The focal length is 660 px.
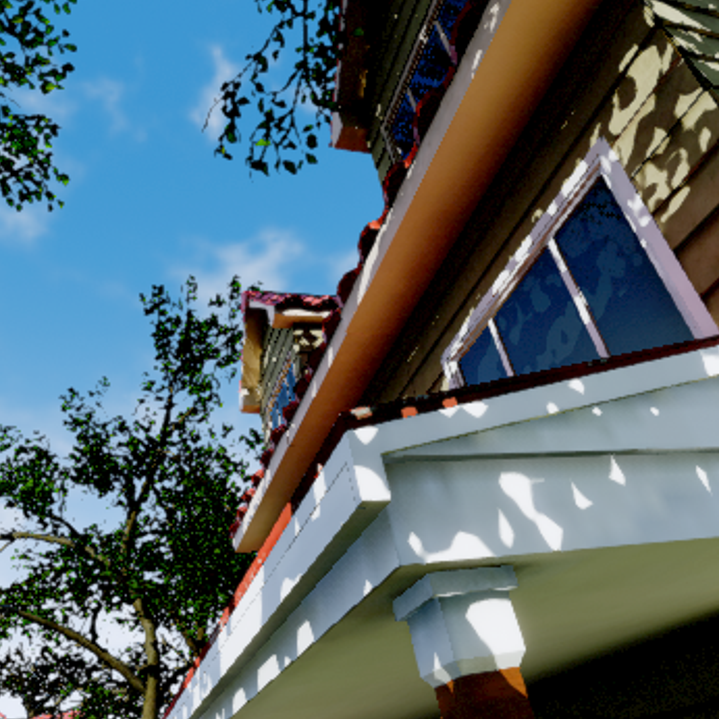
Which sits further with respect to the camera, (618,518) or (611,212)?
(611,212)

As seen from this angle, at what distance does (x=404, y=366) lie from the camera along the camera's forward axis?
18.7 feet

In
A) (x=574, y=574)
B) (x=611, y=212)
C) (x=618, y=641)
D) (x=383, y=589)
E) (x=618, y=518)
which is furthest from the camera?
(x=611, y=212)

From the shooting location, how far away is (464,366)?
16.1ft

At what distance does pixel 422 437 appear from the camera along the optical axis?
1.39 metres

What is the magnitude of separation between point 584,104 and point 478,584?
317 cm

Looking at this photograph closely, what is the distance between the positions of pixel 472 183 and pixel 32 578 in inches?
979

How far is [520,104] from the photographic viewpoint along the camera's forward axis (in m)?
4.10

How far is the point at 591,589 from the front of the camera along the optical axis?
1790mm

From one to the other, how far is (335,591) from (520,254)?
10.2ft

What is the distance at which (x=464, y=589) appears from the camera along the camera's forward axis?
1.33 meters

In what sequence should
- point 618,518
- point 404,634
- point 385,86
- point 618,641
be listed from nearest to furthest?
point 618,518, point 404,634, point 618,641, point 385,86

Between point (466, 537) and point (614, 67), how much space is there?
10.1ft

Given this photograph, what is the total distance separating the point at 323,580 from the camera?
1.63m

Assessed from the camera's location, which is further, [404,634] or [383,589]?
[404,634]

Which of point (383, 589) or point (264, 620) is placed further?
point (264, 620)

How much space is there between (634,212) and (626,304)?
0.45m

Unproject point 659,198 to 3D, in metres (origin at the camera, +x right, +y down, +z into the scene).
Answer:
(1.40, -0.74, 3.24)

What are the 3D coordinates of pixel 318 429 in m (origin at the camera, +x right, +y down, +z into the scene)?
(-0.44, 0.75, 6.93)

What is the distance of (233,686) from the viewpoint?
258 cm

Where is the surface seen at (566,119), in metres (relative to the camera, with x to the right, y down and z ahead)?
(1.15, -1.34, 3.89)

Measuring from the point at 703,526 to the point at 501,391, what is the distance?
56 cm

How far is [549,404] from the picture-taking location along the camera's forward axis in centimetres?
157
